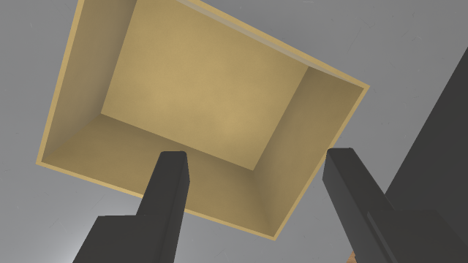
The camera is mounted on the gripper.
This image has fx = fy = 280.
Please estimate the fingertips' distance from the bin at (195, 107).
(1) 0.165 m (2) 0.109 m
(2) 0.109 m

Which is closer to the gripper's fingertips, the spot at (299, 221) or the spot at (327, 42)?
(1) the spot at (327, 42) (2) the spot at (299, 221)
(1) the spot at (327, 42)

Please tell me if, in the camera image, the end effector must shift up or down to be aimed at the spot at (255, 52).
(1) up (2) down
(1) up

